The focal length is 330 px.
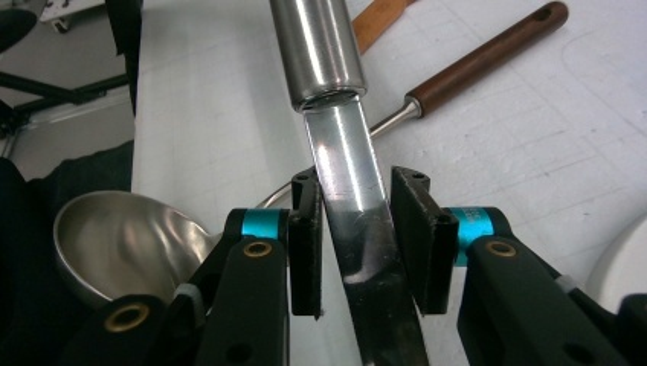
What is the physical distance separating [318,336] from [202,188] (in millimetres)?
107

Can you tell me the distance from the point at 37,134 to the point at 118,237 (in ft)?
5.14

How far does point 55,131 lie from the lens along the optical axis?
4.206 feet

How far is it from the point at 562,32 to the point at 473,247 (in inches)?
8.85

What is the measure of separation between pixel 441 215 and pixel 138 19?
0.36 meters

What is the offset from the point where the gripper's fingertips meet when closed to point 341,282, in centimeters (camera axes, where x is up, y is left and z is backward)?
(-3.9, 0.1, -3.7)

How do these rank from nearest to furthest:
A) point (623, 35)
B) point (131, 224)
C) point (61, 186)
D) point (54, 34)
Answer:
point (131, 224) < point (623, 35) < point (61, 186) < point (54, 34)

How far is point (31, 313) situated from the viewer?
232 mm

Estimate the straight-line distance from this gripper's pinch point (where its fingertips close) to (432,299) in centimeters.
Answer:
4.4

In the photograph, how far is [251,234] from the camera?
7.7cm

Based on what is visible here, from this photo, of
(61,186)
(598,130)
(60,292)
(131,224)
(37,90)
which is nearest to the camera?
(131,224)

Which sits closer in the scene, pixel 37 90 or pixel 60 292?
pixel 60 292

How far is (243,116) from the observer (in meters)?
0.22

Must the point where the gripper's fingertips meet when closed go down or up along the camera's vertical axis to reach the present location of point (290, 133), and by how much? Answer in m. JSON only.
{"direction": "up", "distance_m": 0.037}

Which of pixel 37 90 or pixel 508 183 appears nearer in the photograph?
pixel 508 183

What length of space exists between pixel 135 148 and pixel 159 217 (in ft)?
0.28

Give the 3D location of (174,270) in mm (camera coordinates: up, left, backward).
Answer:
(-37, 62, -138)

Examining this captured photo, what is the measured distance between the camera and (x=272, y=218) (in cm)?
7.9

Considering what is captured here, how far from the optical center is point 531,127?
0.592 ft

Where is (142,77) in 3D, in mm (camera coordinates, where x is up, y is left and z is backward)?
(85, 147, -267)

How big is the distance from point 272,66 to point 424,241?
207mm

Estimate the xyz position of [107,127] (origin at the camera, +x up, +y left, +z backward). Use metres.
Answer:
(0.207, 0.817, -1.244)

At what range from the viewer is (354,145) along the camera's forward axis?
94 mm

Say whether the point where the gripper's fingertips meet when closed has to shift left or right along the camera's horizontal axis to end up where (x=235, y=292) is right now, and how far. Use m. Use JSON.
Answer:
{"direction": "left", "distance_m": 0.024}

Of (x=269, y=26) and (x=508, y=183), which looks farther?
(x=269, y=26)

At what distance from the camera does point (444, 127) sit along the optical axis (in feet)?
0.62

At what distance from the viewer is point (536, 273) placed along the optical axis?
0.197 feet
